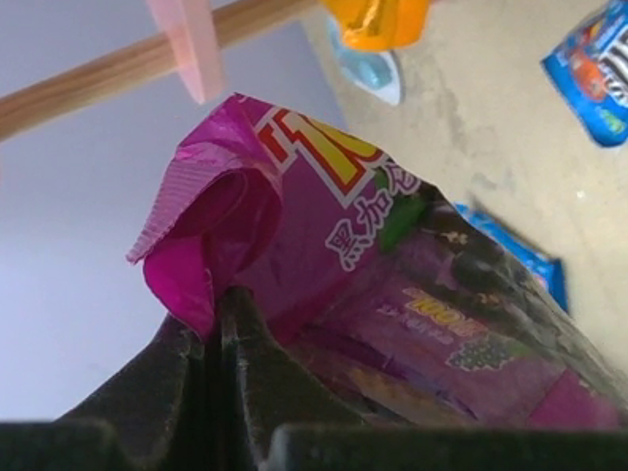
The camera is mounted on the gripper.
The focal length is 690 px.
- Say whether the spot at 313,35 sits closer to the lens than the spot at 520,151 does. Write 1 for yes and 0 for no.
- 0
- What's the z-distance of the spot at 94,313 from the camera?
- The spot at 94,313 has a depth from the camera of 0.831 m.
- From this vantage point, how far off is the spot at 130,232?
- As far as I can tell, the spot at 130,232 is 0.847 m from the camera.
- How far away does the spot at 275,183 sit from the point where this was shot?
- The spot at 275,183 lies at roughly 0.141 m from the camera.
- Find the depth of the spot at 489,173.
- In this image, the depth of the spot at 489,173 is roughly 0.561 m.
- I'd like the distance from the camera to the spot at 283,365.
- The spot at 283,365 lies at roughly 0.098 m from the camera.
